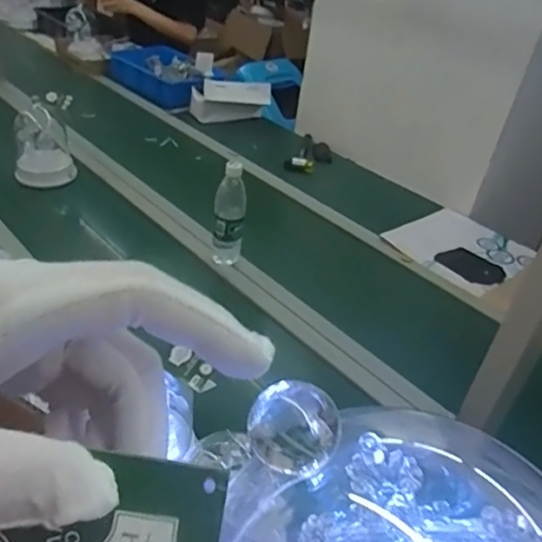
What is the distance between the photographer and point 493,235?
4.823ft

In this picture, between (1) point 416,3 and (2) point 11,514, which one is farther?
(1) point 416,3

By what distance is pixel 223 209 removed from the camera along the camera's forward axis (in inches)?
44.95

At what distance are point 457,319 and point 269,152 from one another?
0.824 meters

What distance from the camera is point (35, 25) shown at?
8.276 feet

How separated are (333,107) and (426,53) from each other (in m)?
0.316

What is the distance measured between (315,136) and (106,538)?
1.765 metres

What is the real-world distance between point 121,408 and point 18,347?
0.122 ft

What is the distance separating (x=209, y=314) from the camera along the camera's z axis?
5.95 inches

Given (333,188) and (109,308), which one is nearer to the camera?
(109,308)

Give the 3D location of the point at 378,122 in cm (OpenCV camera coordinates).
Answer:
(31.6, -43.8, 169.4)

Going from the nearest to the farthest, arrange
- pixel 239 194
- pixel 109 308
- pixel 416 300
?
1. pixel 109 308
2. pixel 239 194
3. pixel 416 300

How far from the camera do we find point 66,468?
0.128 meters

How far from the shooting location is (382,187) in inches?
64.17

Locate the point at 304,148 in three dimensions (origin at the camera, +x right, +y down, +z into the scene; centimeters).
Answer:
(10.2, -37.9, 175.6)

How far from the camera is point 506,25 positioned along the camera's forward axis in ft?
4.545

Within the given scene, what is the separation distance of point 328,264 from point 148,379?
49.87 inches

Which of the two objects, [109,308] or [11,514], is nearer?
[11,514]

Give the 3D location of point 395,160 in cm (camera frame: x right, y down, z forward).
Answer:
(36.6, -32.6, 168.4)

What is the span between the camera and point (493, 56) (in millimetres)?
1430

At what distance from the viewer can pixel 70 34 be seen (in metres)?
2.190

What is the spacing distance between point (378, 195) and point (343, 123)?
290mm

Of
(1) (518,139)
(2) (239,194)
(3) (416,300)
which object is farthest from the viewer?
(1) (518,139)
